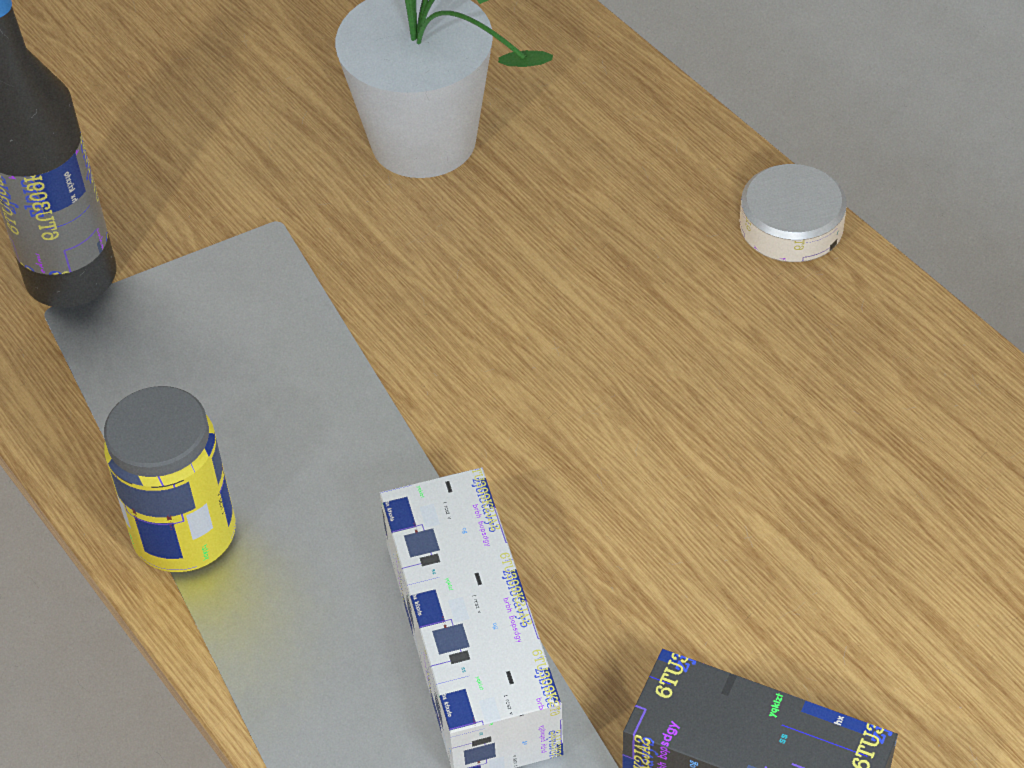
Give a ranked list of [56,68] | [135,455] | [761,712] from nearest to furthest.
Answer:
[761,712] → [135,455] → [56,68]

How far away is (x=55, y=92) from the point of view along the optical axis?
1.544 m

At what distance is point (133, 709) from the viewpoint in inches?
88.74

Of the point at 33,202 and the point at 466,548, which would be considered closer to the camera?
the point at 466,548

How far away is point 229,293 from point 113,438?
0.928 feet

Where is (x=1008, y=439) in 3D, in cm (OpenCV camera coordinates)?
(37.5, 4.2, 156.7)

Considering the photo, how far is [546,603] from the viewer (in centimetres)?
148.9

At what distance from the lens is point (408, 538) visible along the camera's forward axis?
144.2 centimetres

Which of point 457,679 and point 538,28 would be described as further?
point 538,28

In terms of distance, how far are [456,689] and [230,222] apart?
1.770ft

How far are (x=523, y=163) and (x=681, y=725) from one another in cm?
61.9

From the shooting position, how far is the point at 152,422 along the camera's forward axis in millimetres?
1436

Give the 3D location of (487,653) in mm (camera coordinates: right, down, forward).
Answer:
(-16, 179, 1382)

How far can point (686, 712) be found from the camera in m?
1.316

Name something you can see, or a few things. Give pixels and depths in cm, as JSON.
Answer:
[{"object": "can", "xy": [792, 213], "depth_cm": 167.4}, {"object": "jar", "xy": [169, 478], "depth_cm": 142.6}]

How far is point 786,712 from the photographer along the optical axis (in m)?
1.313

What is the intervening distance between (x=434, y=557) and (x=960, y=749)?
38.0 cm

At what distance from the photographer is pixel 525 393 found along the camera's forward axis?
1.611 m
